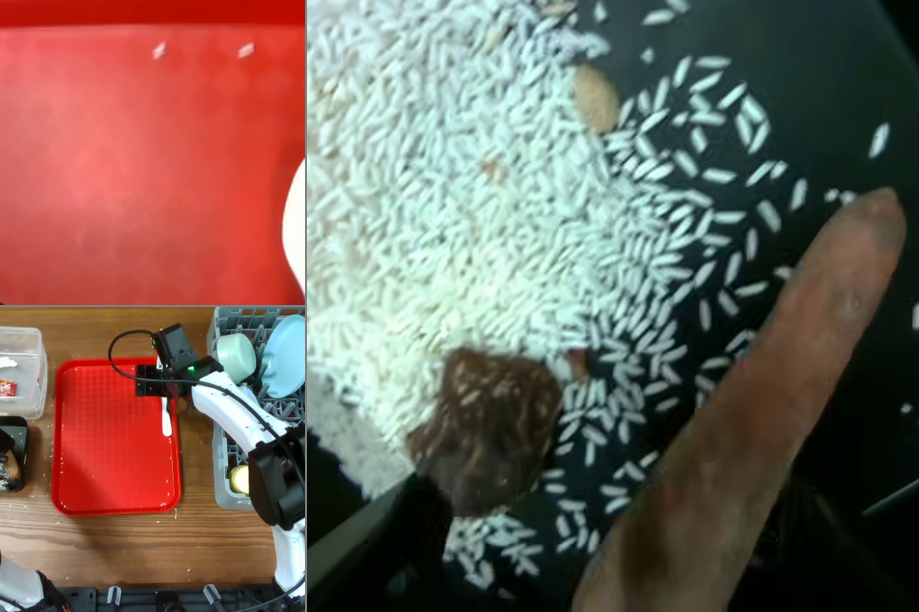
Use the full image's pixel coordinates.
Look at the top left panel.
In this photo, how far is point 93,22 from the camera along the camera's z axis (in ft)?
0.659

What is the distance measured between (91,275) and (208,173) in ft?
0.224

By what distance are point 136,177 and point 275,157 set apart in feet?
0.192

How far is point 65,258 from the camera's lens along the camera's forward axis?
0.196 metres

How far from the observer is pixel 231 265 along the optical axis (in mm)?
167

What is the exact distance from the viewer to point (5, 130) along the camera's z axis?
0.216 m

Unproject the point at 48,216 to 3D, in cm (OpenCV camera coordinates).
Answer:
(-4.7, 2.9, 20.2)

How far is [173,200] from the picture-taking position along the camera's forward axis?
7.06 inches

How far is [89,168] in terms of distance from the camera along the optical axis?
7.72 inches

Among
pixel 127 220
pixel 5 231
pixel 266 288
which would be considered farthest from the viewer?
pixel 5 231

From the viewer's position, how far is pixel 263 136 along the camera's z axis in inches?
6.60

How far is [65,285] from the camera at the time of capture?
7.66 inches

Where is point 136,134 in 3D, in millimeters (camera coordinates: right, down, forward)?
(-6, -8, 189)

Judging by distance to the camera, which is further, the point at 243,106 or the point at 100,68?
the point at 100,68

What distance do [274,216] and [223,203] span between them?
0.81 inches

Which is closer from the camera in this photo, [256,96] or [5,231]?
[256,96]

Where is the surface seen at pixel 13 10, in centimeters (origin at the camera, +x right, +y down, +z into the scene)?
(-6.5, -6.7, 21.2)

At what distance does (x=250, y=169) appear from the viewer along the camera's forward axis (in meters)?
0.168

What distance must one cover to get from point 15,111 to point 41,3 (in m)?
0.051

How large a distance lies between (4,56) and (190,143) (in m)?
0.107

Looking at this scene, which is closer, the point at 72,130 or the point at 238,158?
the point at 238,158

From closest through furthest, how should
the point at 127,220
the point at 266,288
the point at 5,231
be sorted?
the point at 266,288, the point at 127,220, the point at 5,231

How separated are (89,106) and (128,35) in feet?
0.117
